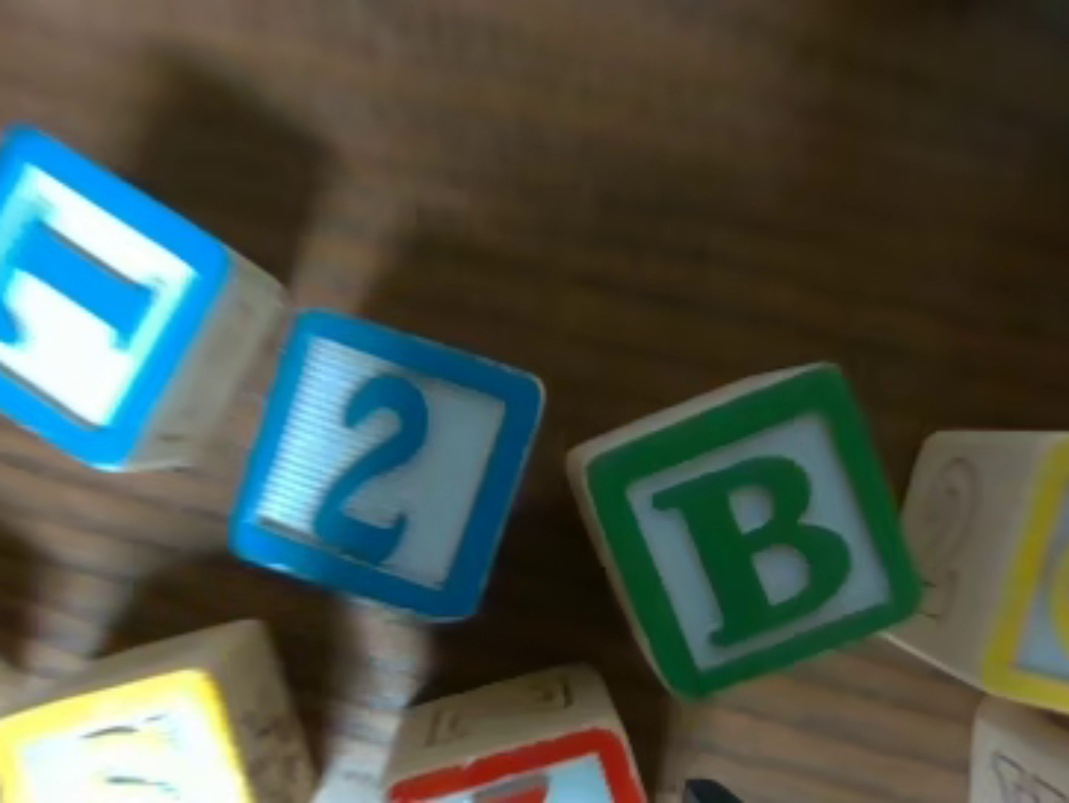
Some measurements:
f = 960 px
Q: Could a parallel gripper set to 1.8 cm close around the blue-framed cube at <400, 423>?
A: no
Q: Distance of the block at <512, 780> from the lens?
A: around 11.2 cm
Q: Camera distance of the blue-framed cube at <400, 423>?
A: around 10.9 cm
